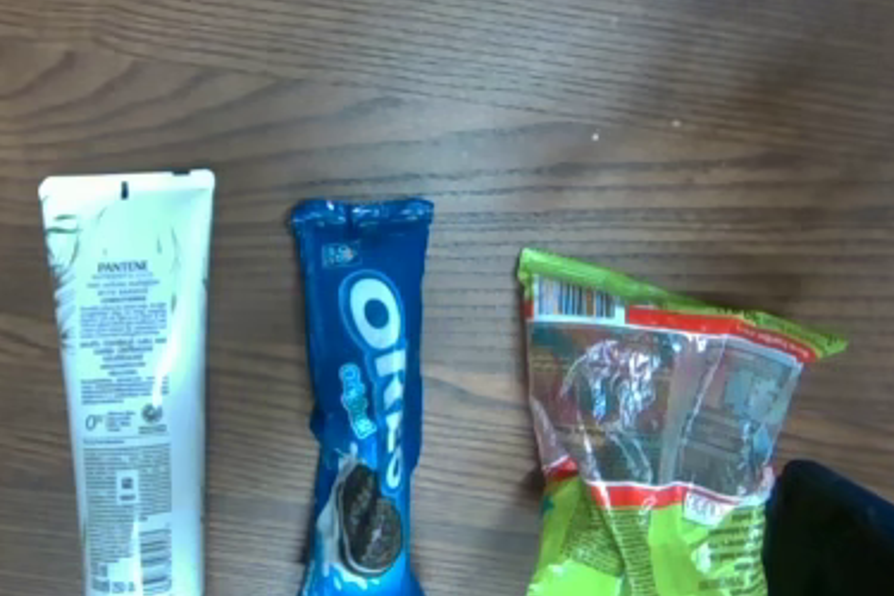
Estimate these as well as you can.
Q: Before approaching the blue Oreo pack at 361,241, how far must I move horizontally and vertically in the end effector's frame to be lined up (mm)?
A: right by 7; down by 76
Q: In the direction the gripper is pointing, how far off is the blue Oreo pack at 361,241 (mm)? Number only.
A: 222
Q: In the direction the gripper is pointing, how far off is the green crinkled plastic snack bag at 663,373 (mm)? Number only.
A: 195
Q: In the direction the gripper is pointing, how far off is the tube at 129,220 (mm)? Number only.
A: 236
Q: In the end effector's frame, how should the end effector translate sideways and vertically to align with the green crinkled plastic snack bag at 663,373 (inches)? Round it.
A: right by 5; down by 5
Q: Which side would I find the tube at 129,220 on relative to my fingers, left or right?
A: left
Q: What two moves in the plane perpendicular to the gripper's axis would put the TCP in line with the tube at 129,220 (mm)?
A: left by 95; down by 73
